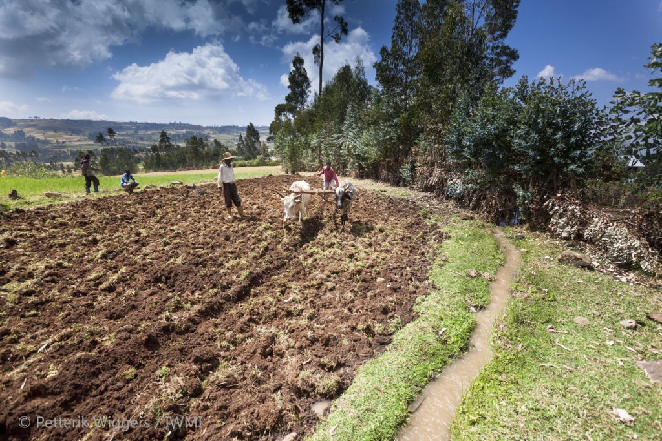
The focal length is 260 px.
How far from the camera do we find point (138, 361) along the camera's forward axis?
10.9ft

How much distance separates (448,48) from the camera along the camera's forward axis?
44.5 ft

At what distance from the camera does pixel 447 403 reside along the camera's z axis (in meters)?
2.99

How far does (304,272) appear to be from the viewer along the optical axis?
18.8ft

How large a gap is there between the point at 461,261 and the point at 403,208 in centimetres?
447

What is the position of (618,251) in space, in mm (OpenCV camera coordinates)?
(5988, 647, 5430)

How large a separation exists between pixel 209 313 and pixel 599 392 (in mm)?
5187

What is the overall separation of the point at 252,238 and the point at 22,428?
4885 millimetres

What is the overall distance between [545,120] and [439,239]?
4.30 m

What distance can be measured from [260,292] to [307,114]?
2726cm

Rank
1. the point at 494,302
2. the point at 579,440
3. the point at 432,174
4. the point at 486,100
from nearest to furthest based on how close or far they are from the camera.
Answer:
the point at 579,440 → the point at 494,302 → the point at 486,100 → the point at 432,174

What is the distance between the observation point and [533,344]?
12.0ft

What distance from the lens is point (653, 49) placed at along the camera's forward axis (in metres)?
3.33

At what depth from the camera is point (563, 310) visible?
170 inches

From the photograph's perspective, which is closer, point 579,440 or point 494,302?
point 579,440

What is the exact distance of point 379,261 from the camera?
6.14 m

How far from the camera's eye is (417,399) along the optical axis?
302 centimetres

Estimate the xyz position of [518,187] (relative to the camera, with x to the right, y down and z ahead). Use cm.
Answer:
(573, -101, 795)

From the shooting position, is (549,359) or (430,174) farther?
(430,174)

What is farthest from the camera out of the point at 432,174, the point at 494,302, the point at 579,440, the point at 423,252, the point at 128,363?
the point at 432,174

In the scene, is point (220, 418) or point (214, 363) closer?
point (220, 418)

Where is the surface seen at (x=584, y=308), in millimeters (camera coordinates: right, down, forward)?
(4173, 1456, 4285)

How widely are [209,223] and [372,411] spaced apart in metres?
7.30
